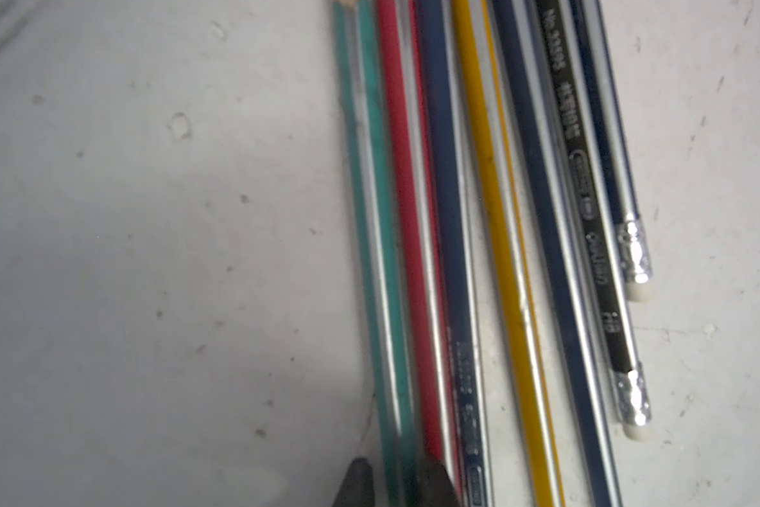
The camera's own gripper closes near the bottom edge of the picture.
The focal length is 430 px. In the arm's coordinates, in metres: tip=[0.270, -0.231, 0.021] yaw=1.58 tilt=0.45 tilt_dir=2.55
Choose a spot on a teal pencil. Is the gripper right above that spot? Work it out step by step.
Teal pencil: pixel (364, 126)
Where the gripper would land: (401, 477)
Offset right in the image ≈ -0.007 m
Offset up in the image ≈ 0.072 m
Image right, in the arm's axes = (cos(yaw), sin(yaw)) = (cos(1.58), sin(1.58)) = (-0.009, 1.000)
Image up, in the arm's axes = (-sin(yaw), cos(yaw)) = (-1.000, -0.009)
Move = offset right × image right + offset up × image up = -0.007 × (-0.009, 1.000) + 0.072 × (-1.000, -0.009) = (-0.072, -0.008) m
Goal = tip + move = (0.270, -0.231) + (-0.072, -0.008) = (0.198, -0.239) m
Distance to move = √((-0.072)² + (-0.008)²) = 0.072 m
Lined up (within 0.02 m)? 0.072 ≥ 0.02, so no
